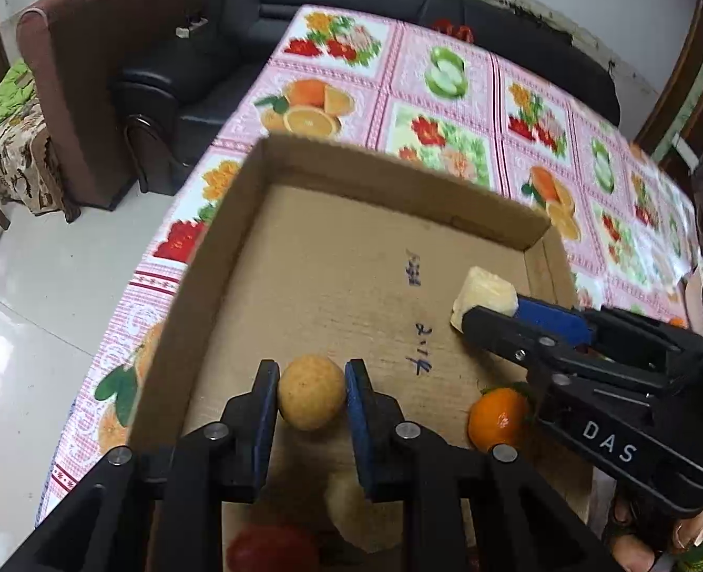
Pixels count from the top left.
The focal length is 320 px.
<question>Compare the depth of the point at [197, 182] and the point at [403, 422]; which is closer to the camera?
A: the point at [403, 422] B: the point at [197, 182]</question>
<answer>A</answer>
<question>Tell me the distance between the camera and the point at [342, 133].
A: 364 millimetres B: 554 millimetres C: 157 millimetres D: 239 millimetres</question>
<answer>D</answer>
<question>The point at [245, 185] and the point at [403, 422]: distance?
A: 258 millimetres B: 78 millimetres C: 468 millimetres D: 142 millimetres</question>
<answer>D</answer>
<question>which one is more distant the point at [525, 73] or the point at [210, 43]
A: the point at [525, 73] B: the point at [210, 43]</question>
<answer>B</answer>
<question>Is the distance from the camera to the point at [245, 185] smaller than the distance from the camera to the point at [220, 166]?
A: Yes B: No</question>
<answer>A</answer>
<question>Based on this photo, what's the distance between the point at [342, 133] and the point at [197, 182]?
A: 63 millimetres B: 119 millimetres</question>
<answer>B</answer>
<question>Length of the straight line joining the point at [525, 73] and the point at [210, 43]?
A: 1132 millimetres B: 555 millimetres</question>
<answer>A</answer>
